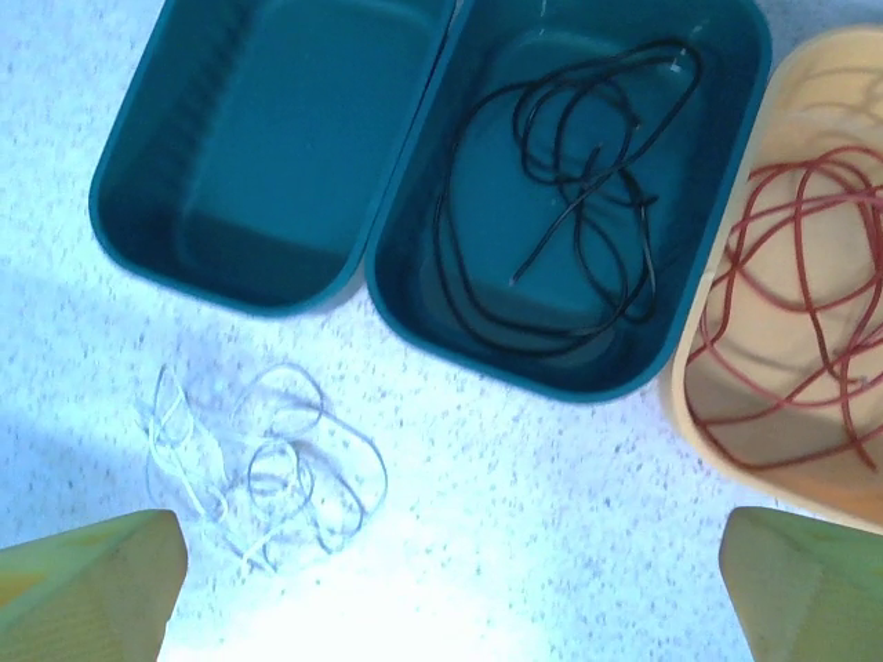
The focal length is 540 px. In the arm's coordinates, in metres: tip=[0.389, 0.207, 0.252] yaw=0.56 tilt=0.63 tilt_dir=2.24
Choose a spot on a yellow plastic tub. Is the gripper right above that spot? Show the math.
Yellow plastic tub: pixel (822, 102)
Going straight down, the gripper lands at: (480, 457)
Offset right in the image ≈ 0.209 m
Offset up in the image ≈ 0.207 m
Image right, in the arm's axes = (cos(yaw), sin(yaw)) = (cos(0.56), sin(0.56)) = (0.847, 0.531)
Image up, in the arm's axes = (-sin(yaw), cos(yaw)) = (-0.531, 0.847)
Move = offset right × image right + offset up × image up = 0.209 × (0.847, 0.531) + 0.207 × (-0.531, 0.847) = (0.067, 0.286) m
New position = tip + move = (0.389, 0.207) + (0.067, 0.286) = (0.456, 0.493) m
Distance to move = √(0.067² + 0.286²) = 0.294 m
Lined up (within 0.02 m)? 0.294 ≥ 0.02, so no
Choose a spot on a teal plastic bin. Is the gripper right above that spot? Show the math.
Teal plastic bin: pixel (250, 157)
Going straight down, the gripper lands at: (480, 457)
Offset right in the image ≈ -0.150 m
Offset up in the image ≈ 0.198 m
Image right, in the arm's axes = (cos(yaw), sin(yaw)) = (cos(0.56), sin(0.56)) = (0.847, 0.531)
Image up, in the arm's axes = (-sin(yaw), cos(yaw)) = (-0.531, 0.847)
Move = offset right × image right + offset up × image up = -0.150 × (0.847, 0.531) + 0.198 × (-0.531, 0.847) = (-0.232, 0.088) m
New position = tip + move = (0.389, 0.207) + (-0.232, 0.088) = (0.157, 0.295) m
Distance to move = √((-0.232)² + 0.088²) = 0.248 m
Lined up (within 0.02 m)? 0.248 ≥ 0.02, so no
